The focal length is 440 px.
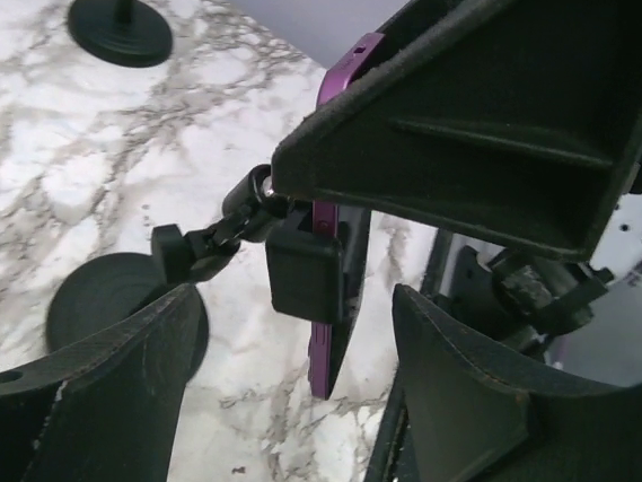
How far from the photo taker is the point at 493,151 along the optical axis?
103 mm

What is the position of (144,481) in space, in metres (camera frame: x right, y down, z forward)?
(-0.040, 0.055, 0.100)

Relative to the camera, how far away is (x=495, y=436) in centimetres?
6.4

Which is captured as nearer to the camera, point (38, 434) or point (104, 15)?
point (38, 434)

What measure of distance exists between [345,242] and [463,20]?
7.6 cm

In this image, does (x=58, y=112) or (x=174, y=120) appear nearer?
(x=58, y=112)

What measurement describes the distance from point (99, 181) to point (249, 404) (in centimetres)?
23.3

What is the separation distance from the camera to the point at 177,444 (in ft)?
0.994

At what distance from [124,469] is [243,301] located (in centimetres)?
29.7

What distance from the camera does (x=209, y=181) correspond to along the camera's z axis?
44.0 centimetres

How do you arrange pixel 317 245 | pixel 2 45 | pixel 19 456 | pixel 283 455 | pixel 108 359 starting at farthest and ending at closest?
1. pixel 2 45
2. pixel 283 455
3. pixel 317 245
4. pixel 108 359
5. pixel 19 456

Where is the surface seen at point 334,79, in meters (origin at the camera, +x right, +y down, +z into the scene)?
(0.004, -0.045, 0.123)

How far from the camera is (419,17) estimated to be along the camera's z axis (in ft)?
0.535

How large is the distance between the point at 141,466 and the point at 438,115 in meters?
0.104

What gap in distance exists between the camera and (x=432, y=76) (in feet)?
0.321

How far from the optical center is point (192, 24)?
56.8 centimetres

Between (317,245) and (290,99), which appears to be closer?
(317,245)

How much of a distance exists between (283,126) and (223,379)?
314 mm

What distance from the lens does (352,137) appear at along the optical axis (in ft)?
0.358

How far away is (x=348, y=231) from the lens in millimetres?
146

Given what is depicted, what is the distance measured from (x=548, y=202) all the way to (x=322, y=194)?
0.056m

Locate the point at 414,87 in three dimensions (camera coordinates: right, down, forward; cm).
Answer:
(2.1, -3.5, 10.0)

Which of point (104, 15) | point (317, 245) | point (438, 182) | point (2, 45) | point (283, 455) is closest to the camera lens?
point (438, 182)
